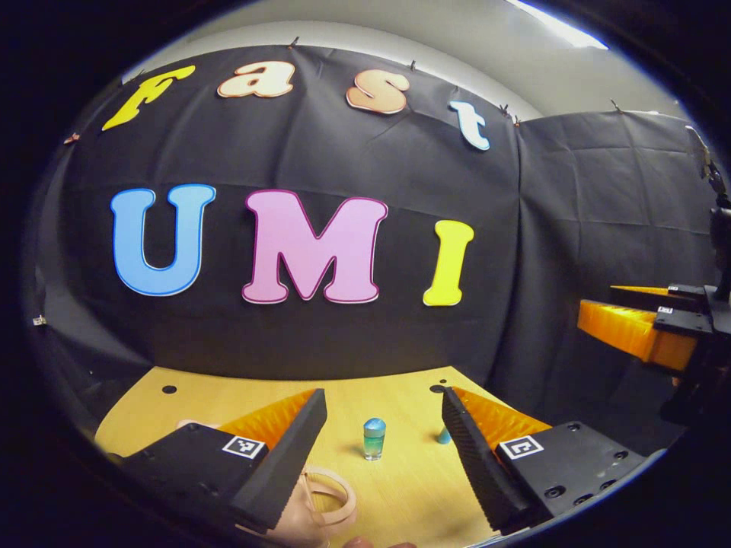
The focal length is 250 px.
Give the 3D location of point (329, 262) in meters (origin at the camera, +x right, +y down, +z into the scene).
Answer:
(-0.096, -0.035, 0.635)

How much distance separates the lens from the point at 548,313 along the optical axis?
73.0 cm

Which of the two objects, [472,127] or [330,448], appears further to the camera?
[472,127]

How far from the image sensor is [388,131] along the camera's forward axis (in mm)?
620

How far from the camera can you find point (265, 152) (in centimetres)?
52.9

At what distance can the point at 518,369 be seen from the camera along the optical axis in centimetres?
80.4

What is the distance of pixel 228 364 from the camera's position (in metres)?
0.612

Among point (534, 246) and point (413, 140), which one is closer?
point (413, 140)

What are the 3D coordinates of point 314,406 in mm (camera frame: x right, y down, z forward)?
(-30, 84, 116)

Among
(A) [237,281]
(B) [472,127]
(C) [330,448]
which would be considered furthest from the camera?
(B) [472,127]

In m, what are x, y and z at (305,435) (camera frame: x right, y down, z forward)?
(-0.032, 0.091, 0.094)

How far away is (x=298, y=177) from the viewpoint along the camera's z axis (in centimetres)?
57.0

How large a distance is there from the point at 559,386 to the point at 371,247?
940mm

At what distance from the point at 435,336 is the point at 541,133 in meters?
1.125

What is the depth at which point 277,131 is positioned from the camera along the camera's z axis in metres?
0.526

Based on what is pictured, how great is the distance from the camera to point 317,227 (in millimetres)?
610

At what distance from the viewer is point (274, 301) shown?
0.608 metres

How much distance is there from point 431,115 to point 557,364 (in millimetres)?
1147

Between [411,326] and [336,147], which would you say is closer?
[336,147]

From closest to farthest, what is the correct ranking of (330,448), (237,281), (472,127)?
(330,448) → (237,281) → (472,127)

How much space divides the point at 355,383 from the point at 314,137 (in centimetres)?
85.1

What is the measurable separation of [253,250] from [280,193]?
0.176 meters

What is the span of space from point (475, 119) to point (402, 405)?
3.836ft
